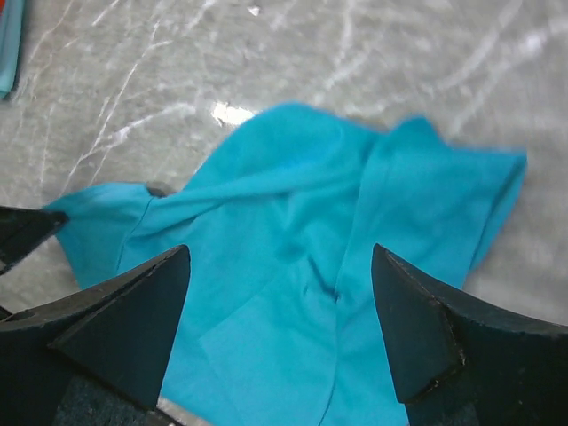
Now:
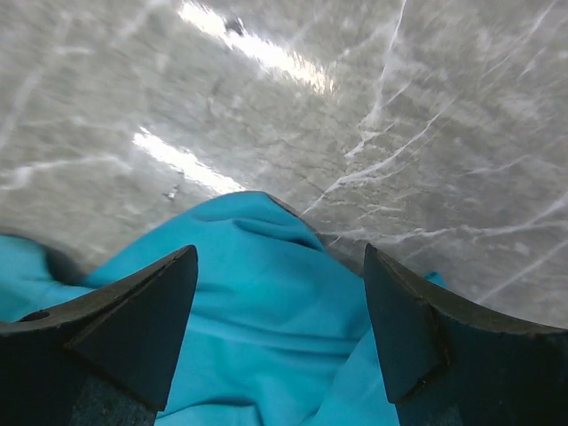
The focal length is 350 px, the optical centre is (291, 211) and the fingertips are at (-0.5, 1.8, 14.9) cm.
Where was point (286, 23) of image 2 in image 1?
out of view
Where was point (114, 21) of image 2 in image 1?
[183, 20]
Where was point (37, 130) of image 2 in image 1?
[134, 100]
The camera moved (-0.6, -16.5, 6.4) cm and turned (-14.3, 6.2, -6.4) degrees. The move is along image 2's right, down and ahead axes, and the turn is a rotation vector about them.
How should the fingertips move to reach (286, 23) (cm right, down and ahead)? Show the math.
Match in image 1: out of view, so can't triangulate
Depth ≈ 19.1 cm
Right of the camera = (x − centre x) × depth / focal length = (286 − 291) × 19.1 / 350 = -0.3 cm
Down from the camera = (y − centre y) × depth / focal length = (23 − 211) × 19.1 / 350 = -10.3 cm
Offset = (right, down, depth) − fingertips = (-0.3, -10.3, 19.1) − (-0.5, 1.8, 14.9) = (0.2, -12.1, 4.2) cm
Between the fingers? no
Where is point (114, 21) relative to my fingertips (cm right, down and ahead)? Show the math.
Match in image 1: (183, 20)
Lens distortion: small
Corrected for the turn = (183, 20) rotated by (14.3, -6.2, 6.4) degrees = (146, -144)
Shift in y = -144 − 21 = -165 px
Pixels from centre = -144 − 211 = -355 px
Depth = (focal length × move down − pixels from centre × move ahead) / shift = (350 × (-16.5) − (-355) × 6.4) / (-165) = (-5775 − (-2272)) / (-165) = -3503 / (-165) = 21.2 cm
Right of the camera ≈ -10.9 cm
Down from the camera ≈ -11.6 cm
Offset = (right, down, depth) − fingertips = (-10.9, -11.6, 21.2) − (-0.5, 1.8, 14.9) = (-10.4, -13.4, 6.3) cm
Between the fingers? no
